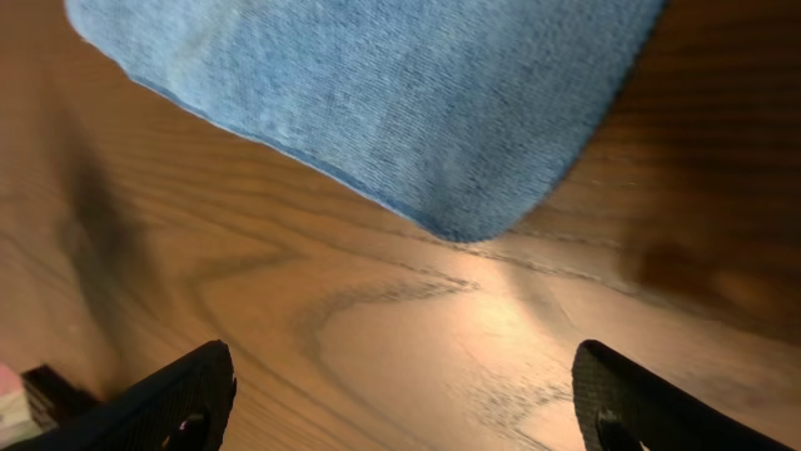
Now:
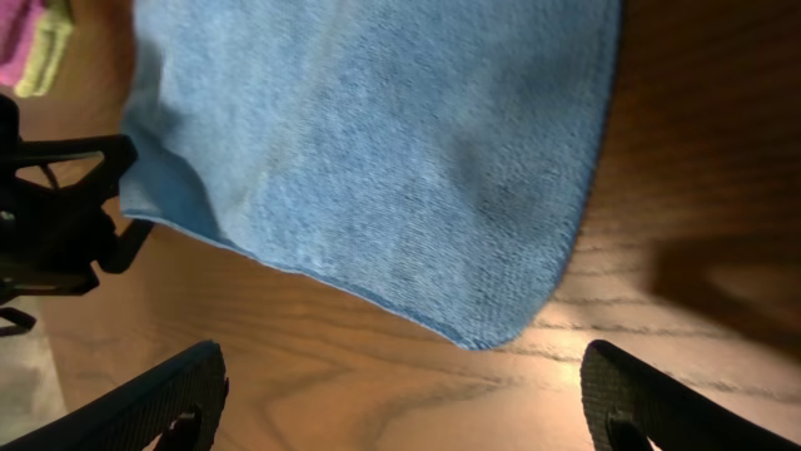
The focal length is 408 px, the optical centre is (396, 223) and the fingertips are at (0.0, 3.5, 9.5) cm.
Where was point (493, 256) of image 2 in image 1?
[498, 144]
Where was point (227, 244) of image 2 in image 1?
[169, 96]
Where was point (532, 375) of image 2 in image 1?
[501, 281]
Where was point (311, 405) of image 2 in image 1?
[250, 288]
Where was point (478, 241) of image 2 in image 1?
[484, 125]
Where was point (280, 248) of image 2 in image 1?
[241, 108]
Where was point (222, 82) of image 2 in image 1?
out of view
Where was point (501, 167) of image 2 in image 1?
[531, 44]
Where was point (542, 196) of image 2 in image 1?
[568, 86]
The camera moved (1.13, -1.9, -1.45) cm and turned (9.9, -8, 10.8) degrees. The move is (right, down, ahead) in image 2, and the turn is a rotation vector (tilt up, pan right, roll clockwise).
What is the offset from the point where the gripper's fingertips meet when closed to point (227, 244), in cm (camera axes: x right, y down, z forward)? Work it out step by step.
Match in image 1: (169, 96)
Lens distortion: small
Corrected for the turn = (169, 96) rotated by (-9.9, 8, -10.8) degrees = (232, 210)
Shift in y = 210 - 244 = -34 px
Pixels from centre = 210 - 223 = -13 px
Depth = (focal length * move down - pixels from centre * move ahead) / shift = (408 * (-1.9) - (-13) * (-1.45)) / (-34) = (-775.2 - 18.85) / (-34) = -794.05 / (-34) = 23.4 cm
Right of the camera = (x - centre x) * depth / focal length = (227 - 396) * 23.4 / 408 = -9.7 cm
Down from the camera = (y - centre y) * depth / focal length = (244 - 223) * 23.4 / 408 = 1.2 cm
Offset = (right, down, depth) - fingertips = (-9.7, 1.2, 23.4) - (0.0, 3.5, 9.5) = (-9.7, -2.3, 13.9) cm
Between the fingers? no
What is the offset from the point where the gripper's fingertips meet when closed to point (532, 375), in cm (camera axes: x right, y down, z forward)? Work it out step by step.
Match in image 1: (501, 281)
Lens distortion: small
Corrected for the turn = (501, 281) rotated by (-9.9, 8, -10.8) degrees = (587, 331)
Shift in x = 587 - 532 = 55 px
Pixels from centre = 587 - 396 = 191 px
Depth = (focal length * move right - pixels from centre * move ahead) / shift = (408 * 1.13 - 191 * (-1.45)) / 55 = (461.04 - (-276.95)) / 55 = 737.99 / 55 = 13.4 cm
Right of the camera = (x - centre x) * depth / focal length = (532 - 396) * 13.4 / 408 = 4.5 cm
Down from the camera = (y - centre y) * depth / focal length = (375 - 223) * 13.4 / 408 = 5.0 cm
Offset = (right, down, depth) - fingertips = (4.5, 5.0, 13.4) - (0.0, 3.5, 9.5) = (4.5, 1.5, 3.9) cm
Between the fingers? no
